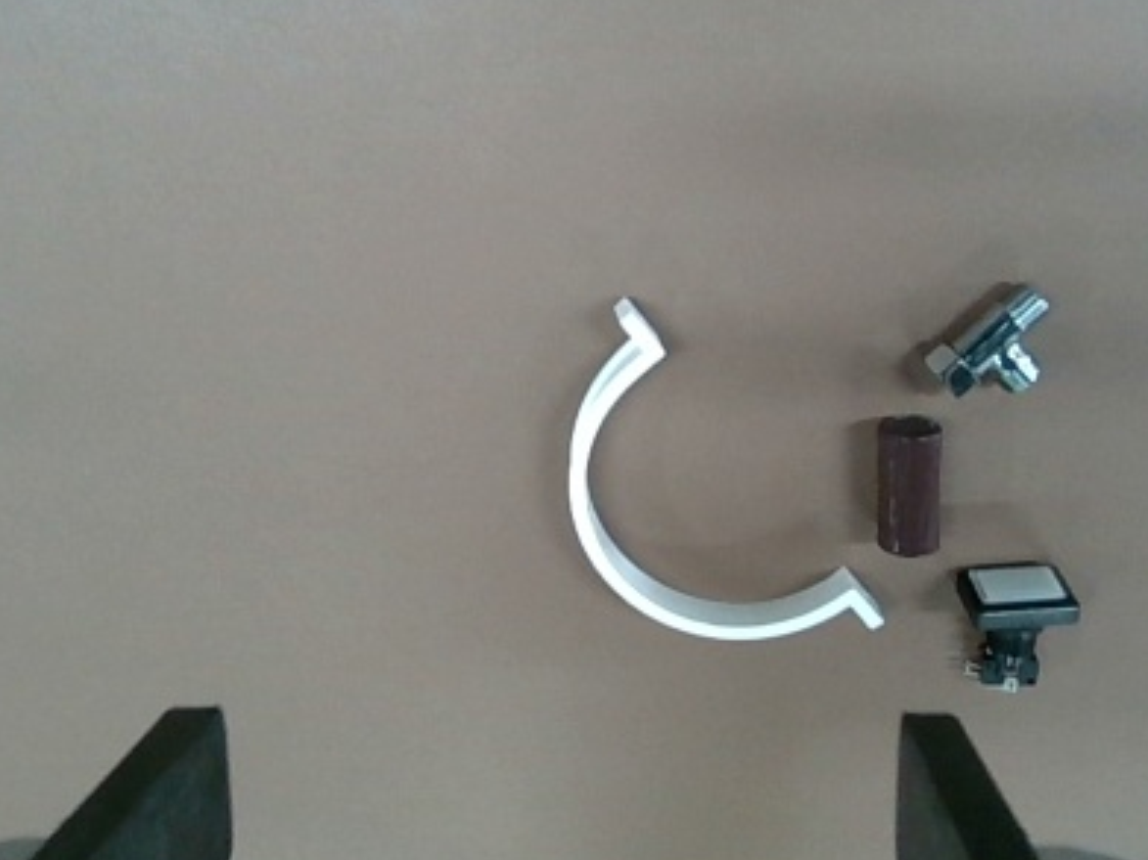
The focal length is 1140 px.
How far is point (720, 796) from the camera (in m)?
0.60
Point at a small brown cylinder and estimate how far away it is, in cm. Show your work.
Position in the image: (908, 438)
Edges: (910, 415), (910, 556)
Span in pixels = 556 - 415 = 141 px
Physical span ≈ 6.6 cm
Distance from the camera = focal length * physical span / span in pixels = 1140 * 6.6 / 141 = 53.4 cm
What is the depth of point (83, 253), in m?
0.51
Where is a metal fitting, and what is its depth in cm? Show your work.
Position in the image: (987, 350)
Edges: (978, 322), (1027, 388)
Span in pixels = sqrt((1027 - 978)^2 + (388 - 322)^2) = 82 px
Physical span ≈ 3.9 cm
Distance from the camera = focal length * physical span / span in pixels = 1140 * 3.9 / 82 = 54.2 cm
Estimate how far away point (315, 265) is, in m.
0.51
